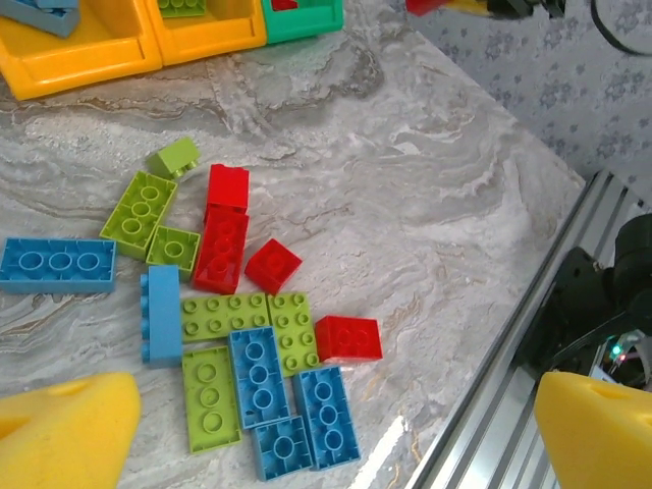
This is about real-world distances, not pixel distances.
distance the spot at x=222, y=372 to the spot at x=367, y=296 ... 141 millimetres
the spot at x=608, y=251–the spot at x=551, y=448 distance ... 534 millimetres
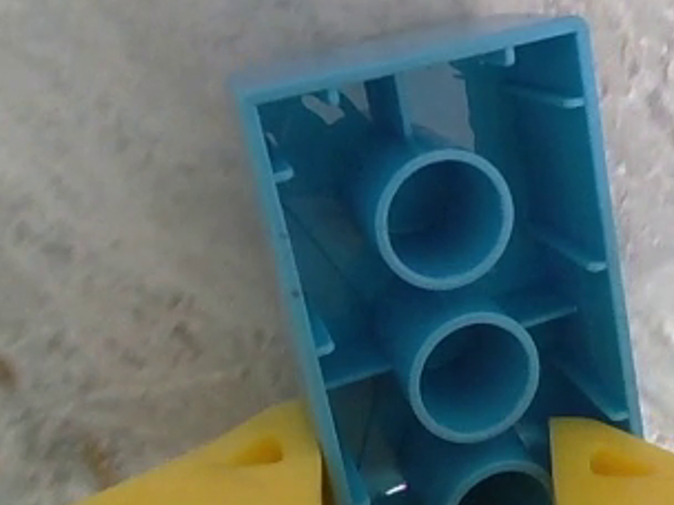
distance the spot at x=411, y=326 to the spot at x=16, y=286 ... 43 millimetres
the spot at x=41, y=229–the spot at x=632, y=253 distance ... 71 millimetres
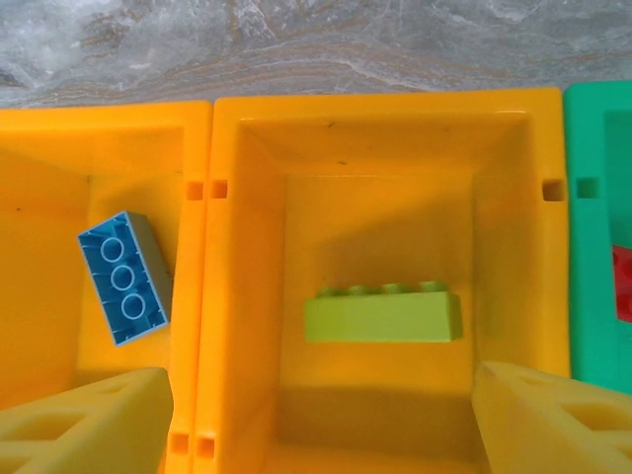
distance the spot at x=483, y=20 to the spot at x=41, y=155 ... 234 millimetres
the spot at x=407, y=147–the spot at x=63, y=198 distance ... 183 millimetres
